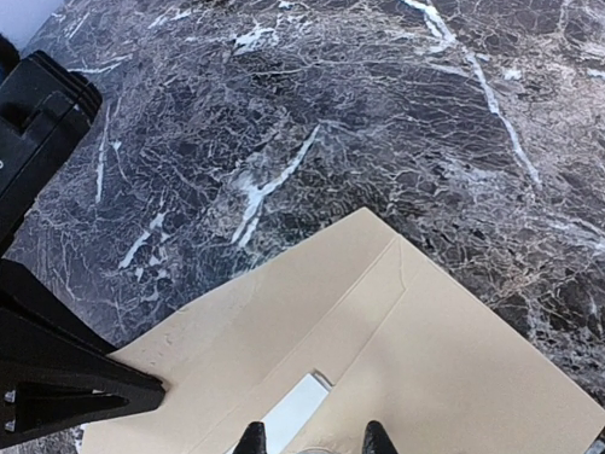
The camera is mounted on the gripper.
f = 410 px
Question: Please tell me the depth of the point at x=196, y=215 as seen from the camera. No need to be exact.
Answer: 20 centimeters

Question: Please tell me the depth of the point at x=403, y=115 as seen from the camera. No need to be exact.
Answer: 19 centimeters

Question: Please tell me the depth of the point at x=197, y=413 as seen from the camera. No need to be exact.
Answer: 16 centimeters

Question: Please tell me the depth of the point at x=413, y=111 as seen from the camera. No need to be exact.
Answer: 18 centimeters

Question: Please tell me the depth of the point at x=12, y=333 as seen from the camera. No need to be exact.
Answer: 11 centimeters

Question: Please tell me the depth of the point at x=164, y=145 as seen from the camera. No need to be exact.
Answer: 23 centimeters

